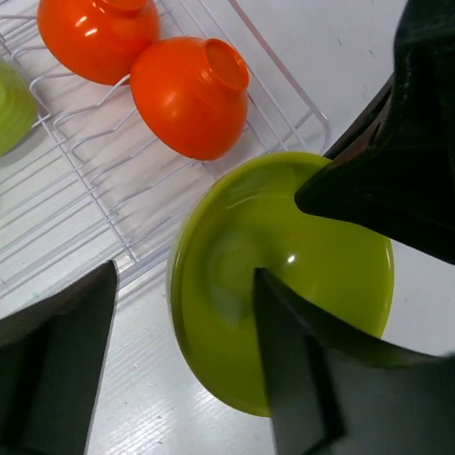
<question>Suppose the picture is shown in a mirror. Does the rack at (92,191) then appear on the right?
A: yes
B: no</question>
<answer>A</answer>
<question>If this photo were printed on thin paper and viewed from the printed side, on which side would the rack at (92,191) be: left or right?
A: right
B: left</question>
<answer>B</answer>
